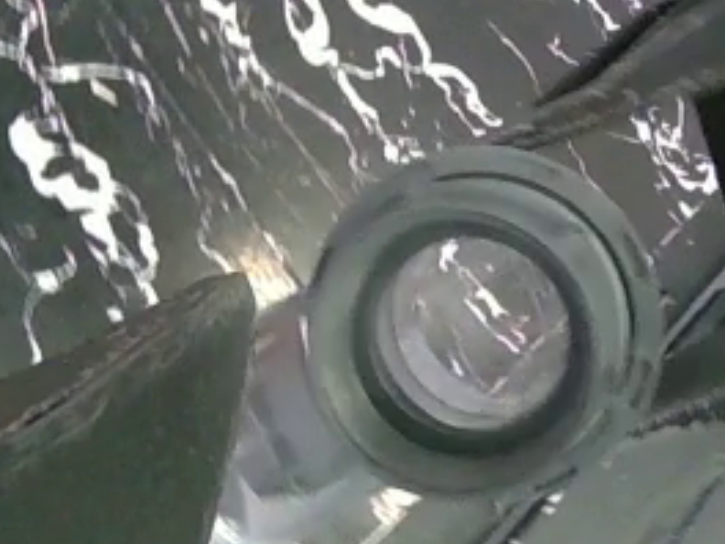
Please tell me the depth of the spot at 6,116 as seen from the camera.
40.8 centimetres
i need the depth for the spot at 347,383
20.7 centimetres
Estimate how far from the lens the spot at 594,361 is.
18.1 centimetres
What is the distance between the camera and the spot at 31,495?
9.7 centimetres
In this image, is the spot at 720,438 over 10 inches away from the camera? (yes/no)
yes
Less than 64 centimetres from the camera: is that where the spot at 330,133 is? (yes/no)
yes
